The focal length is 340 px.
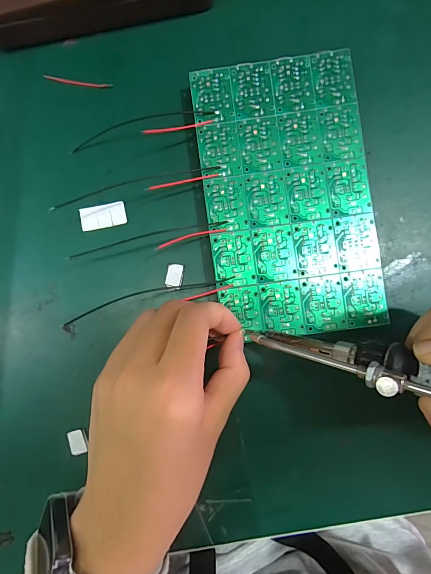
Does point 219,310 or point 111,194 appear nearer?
point 219,310

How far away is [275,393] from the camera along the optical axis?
0.22 meters

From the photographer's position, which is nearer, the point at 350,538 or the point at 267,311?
the point at 267,311

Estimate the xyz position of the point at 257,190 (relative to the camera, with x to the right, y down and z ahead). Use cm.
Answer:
(2.6, -6.1, 21.6)

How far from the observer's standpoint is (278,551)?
11.16 inches

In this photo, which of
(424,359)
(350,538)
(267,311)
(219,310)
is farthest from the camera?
(350,538)

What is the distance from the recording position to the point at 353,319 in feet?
0.69

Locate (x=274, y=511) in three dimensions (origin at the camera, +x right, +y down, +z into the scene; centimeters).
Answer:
(3.8, 14.5, 22.0)

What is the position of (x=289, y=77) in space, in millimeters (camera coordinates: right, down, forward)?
(47, -133, 216)

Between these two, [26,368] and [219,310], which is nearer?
[219,310]

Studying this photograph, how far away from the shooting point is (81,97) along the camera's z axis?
0.23 meters

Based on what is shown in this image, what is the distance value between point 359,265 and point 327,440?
0.12 metres

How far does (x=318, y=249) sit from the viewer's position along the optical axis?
213mm

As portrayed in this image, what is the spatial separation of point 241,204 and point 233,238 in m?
0.02

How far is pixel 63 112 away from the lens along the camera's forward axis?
9.20 inches

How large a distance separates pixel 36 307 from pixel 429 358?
0.23 metres

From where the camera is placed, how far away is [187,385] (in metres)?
0.15

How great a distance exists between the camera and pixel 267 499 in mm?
220

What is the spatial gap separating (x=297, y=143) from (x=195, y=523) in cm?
25.5

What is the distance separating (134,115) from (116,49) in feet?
0.16

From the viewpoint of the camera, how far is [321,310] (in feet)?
0.69

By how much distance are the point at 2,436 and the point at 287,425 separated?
0.19 metres

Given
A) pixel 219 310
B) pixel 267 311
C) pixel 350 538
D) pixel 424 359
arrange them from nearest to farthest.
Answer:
pixel 424 359, pixel 219 310, pixel 267 311, pixel 350 538
